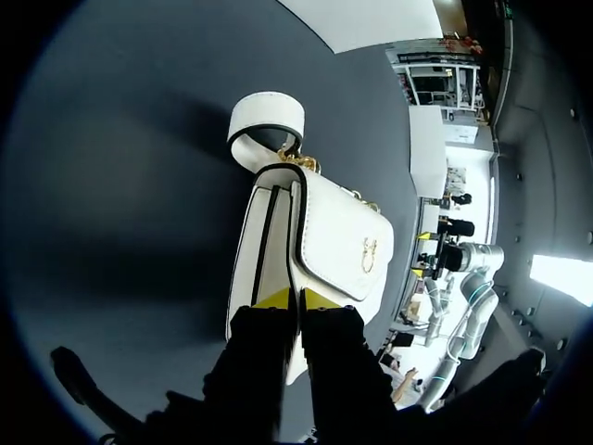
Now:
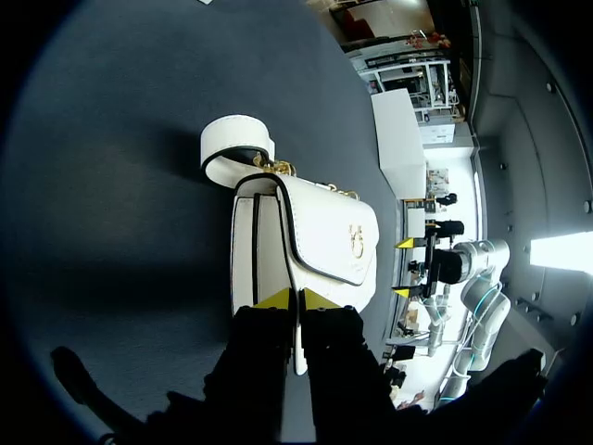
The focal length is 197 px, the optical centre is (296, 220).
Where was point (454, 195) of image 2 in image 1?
[469, 195]
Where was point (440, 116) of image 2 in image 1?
[465, 117]
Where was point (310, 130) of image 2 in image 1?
[379, 153]
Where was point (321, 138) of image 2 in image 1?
[382, 158]
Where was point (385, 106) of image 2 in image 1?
[420, 118]
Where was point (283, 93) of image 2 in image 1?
[369, 128]
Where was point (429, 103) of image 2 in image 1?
[455, 103]
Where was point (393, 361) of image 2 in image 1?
[392, 346]
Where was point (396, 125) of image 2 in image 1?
[427, 137]
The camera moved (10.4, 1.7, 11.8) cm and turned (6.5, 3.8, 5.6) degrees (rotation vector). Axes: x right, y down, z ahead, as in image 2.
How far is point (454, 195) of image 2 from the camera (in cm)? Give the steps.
Same point in image 1: (469, 195)
Lens distortion: too large to triangulate
Estimated depth ~ 362.4 cm
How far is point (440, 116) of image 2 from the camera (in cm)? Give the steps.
Same point in image 1: (465, 117)
Lens distortion: too large to triangulate
Estimated depth ~ 284.5 cm
